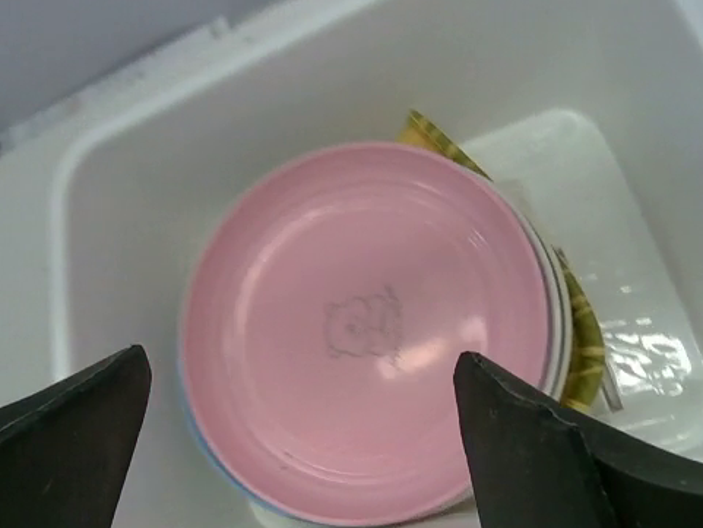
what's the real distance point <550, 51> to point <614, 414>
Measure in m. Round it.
approx. 0.22 m
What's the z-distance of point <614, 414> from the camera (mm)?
approx. 332 mm
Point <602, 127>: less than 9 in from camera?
no
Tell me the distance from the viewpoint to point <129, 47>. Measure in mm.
approx. 609 mm
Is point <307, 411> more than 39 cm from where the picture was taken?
no
